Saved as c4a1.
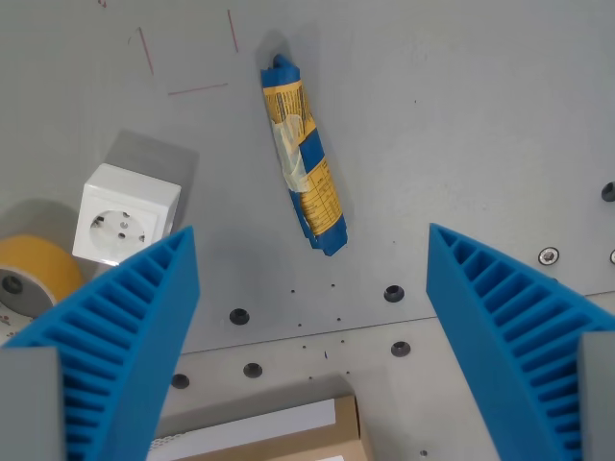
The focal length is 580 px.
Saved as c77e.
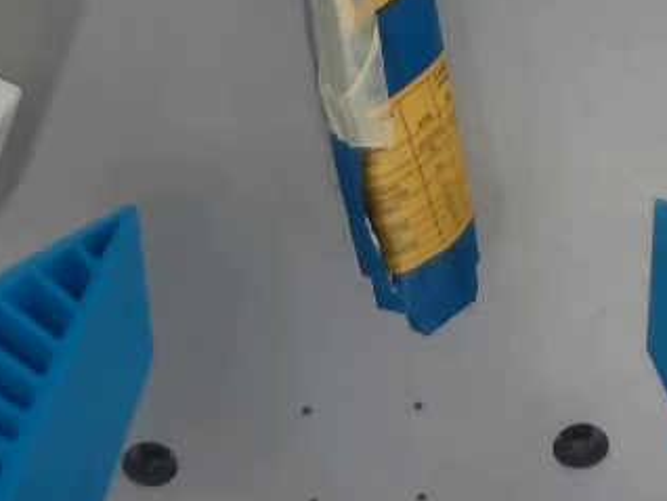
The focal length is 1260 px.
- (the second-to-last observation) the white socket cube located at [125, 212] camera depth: 45.2cm
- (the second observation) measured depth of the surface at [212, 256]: 38.4cm
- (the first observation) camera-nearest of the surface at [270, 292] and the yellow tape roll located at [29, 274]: the yellow tape roll located at [29, 274]
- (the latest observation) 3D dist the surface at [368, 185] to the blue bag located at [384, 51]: 3.6cm
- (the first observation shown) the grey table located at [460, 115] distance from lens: 44.8cm
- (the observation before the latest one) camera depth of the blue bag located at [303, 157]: 42.9cm
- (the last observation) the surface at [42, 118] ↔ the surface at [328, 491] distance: 15.3cm
